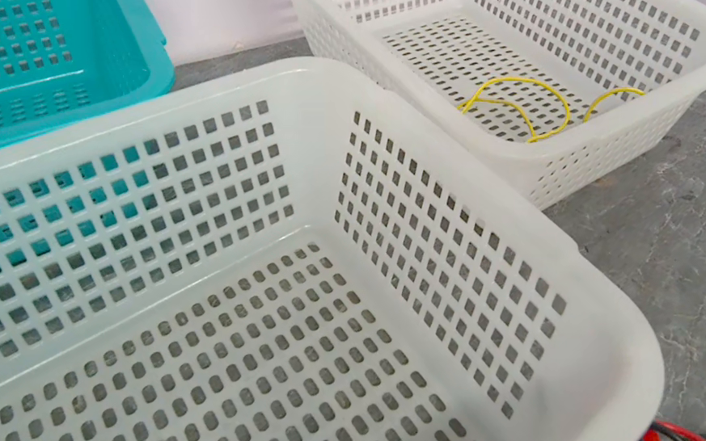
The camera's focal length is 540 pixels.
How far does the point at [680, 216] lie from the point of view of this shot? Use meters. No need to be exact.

Depth: 0.38 m.

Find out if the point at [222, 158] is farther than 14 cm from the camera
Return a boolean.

true

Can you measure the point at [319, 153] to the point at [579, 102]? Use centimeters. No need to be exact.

I get 27 cm.

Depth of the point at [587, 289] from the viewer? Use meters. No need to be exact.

Somewhere near 0.22 m.

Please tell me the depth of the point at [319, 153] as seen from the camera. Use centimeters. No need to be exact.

Looks like 35 cm.

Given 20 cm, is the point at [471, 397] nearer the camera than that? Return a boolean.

false

